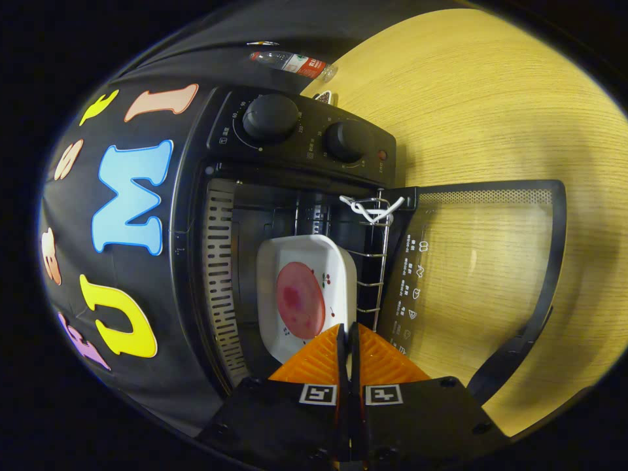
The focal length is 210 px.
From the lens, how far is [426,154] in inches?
6.32

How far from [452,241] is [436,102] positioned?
0.17 m

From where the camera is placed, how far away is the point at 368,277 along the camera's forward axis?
0.506 ft

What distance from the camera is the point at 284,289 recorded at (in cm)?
21.1

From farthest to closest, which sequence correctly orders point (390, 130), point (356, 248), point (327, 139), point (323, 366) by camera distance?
point (390, 130) > point (356, 248) > point (327, 139) > point (323, 366)

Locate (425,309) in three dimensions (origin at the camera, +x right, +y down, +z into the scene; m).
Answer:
(0.087, 0.069, 0.142)

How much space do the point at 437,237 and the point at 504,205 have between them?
62 millimetres

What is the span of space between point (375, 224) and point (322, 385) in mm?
118

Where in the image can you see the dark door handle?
[511, 353]

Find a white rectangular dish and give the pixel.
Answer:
[337,272]

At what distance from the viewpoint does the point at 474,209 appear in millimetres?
118

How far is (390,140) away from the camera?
162mm

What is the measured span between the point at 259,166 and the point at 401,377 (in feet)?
0.49

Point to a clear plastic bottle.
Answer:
(292, 63)

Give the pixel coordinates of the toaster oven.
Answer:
(296,216)

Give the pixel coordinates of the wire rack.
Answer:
(374, 261)

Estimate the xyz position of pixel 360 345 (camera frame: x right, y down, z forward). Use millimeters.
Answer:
(23, 72, 103)

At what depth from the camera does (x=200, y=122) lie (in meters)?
0.10

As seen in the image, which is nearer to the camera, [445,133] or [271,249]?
[445,133]

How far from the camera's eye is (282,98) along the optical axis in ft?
0.36

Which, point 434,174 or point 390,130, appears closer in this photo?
point 434,174

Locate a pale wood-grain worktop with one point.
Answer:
(505,111)

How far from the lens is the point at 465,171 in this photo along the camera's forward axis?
0.13 m
